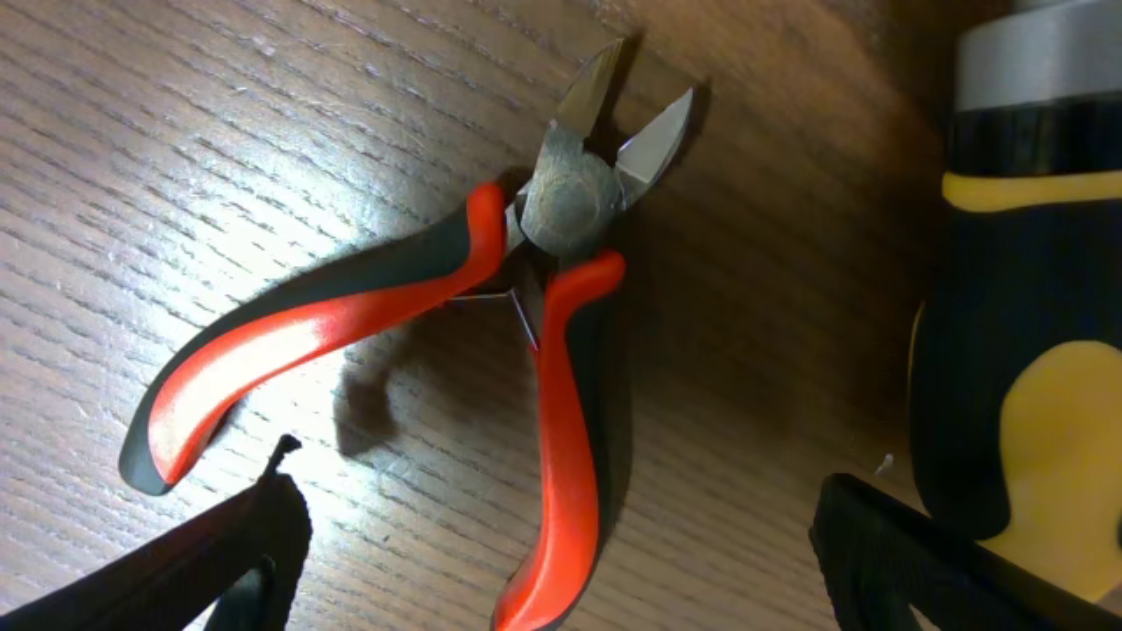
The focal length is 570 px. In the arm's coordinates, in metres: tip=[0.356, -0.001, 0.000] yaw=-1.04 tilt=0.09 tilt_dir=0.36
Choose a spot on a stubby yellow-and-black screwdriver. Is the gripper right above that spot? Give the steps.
Stubby yellow-and-black screwdriver: at (1014, 404)
Spot straight below the gripper: (554, 520)
Error right in the picture ≈ 0.059 m
Error up in the picture ≈ 0.029 m
Picture right, in the arm's axes = (cos(yaw), sin(yaw)) = (cos(-1.04), sin(-1.04)) = (0.506, -0.862)
Picture up, in the arm's axes = (-sin(yaw), cos(yaw)) = (0.862, 0.506)
Move = error right * picture right + error up * picture up = 0.059 * (0.506, -0.862) + 0.029 * (0.862, 0.506) = (0.055, -0.036) m
New position = tip + move = (0.356, -0.001) + (0.055, -0.036) = (0.411, -0.037) m
Distance to move = sqrt(0.055^2 + (-0.036)^2) = 0.066 m
Lined up (within 0.02 m)? 0.066 >= 0.02, so no
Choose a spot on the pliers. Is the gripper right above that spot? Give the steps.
Pliers: at (372, 290)
Spot straight below the gripper: (554, 520)
Error right in the picture ≈ -0.027 m
Error up in the picture ≈ 0.039 m
Picture right, in the arm's axes = (cos(yaw), sin(yaw)) = (cos(-1.04), sin(-1.04)) = (0.506, -0.862)
Picture up, in the arm's axes = (-sin(yaw), cos(yaw)) = (0.862, 0.506)
Move = error right * picture right + error up * picture up = -0.027 * (0.506, -0.862) + 0.039 * (0.862, 0.506) = (0.020, 0.043) m
New position = tip + move = (0.356, -0.001) + (0.020, 0.043) = (0.376, 0.042) m
Distance to move = sqrt(0.020^2 + 0.043^2) = 0.047 m
Lined up (within 0.02 m)? 0.047 >= 0.02, so no
